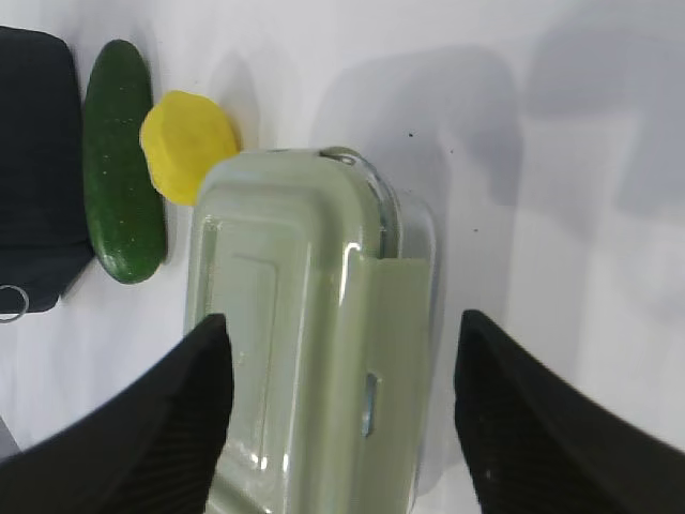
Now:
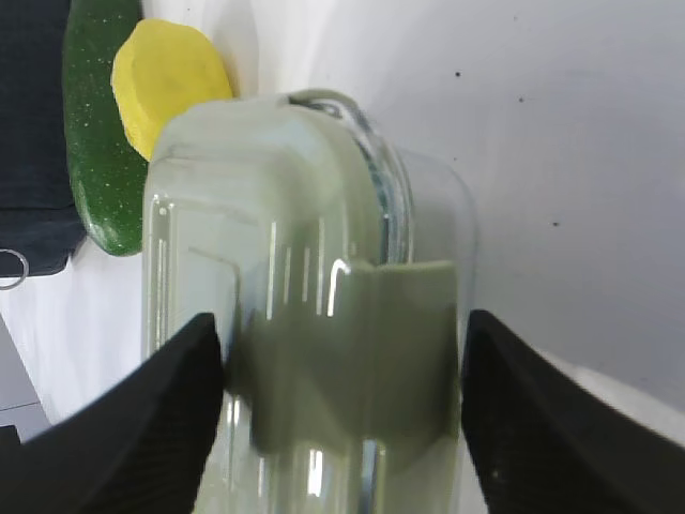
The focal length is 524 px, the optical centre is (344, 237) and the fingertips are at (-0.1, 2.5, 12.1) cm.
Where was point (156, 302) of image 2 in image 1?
[204, 296]
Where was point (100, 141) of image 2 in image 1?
[116, 186]
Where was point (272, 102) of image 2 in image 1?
[308, 154]
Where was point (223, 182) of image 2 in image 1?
[265, 205]
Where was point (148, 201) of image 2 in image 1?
[194, 223]
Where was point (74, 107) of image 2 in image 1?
[94, 158]
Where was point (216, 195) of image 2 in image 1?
[260, 214]
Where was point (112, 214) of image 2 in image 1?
[125, 247]
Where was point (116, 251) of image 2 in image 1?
[126, 278]
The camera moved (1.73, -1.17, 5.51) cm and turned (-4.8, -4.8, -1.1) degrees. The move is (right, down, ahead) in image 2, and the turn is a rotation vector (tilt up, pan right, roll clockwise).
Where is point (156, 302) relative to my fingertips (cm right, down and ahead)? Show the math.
Same point in image 1: (204, 296)
Lens distortion: small
Corrected for the turn = (204, 296) rotated by (4.8, 4.8, 1.1) degrees = (250, 249)
Parallax in x = 250 - 156 = 94 px
Pixels from centre = 250 - 344 = -94 px
Depth = (focal length · move right - pixels from centre · move ahead) / parallax = (524 · 1.73 - (-94) · 5.51) / 94 = (906.52 - (-517.94)) / 94 = 1424.46 / 94 = 15.2 cm
Right of the camera = (x - centre x) · depth / focal length = (156 - 344) · 15.2 / 524 = -5.5 cm
Down from the camera = (y - centre y) · depth / focal length = (302 - 237) · 15.2 / 524 = 1.9 cm
From the fingertips = (right, down, depth) - fingertips = (-5.5, 1.9, 15.2) - (-0.1, 2.5, 12.1) = (-5.4, -0.6, 3.1) cm
Is that point where the fingertips would close? no
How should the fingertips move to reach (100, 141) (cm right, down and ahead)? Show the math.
Same point in image 1: (116, 186)
Lens distortion: small
Corrected for the turn = (116, 186) rotated by (4.8, 4.8, 1.1) degrees = (166, 140)
Parallax in x = 166 - 100 = 66 px
Pixels from centre = 166 - 344 = -178 px
Depth = (focal length · move right - pixels from centre · move ahead) / parallax = (524 · 1.73 - (-178) · 5.51) / 66 = (906.52 - (-980.78)) / 66 = 1887.3 / 66 = 28.6 cm
Right of the camera = (x - centre x) · depth / focal length = (100 - 344) · 28.6 / 524 = -13.3 cm
Down from the camera = (y - centre y) · depth / focal length = (141 - 237) · 28.6 / 524 = -5.2 cm
From the fingertips = (right, down, depth) - fingertips = (-13.3, -5.2, 28.6) - (-0.1, 2.5, 12.1) = (-13.2, -7.7, 16.5) cm
Is that point where the fingertips would close? no
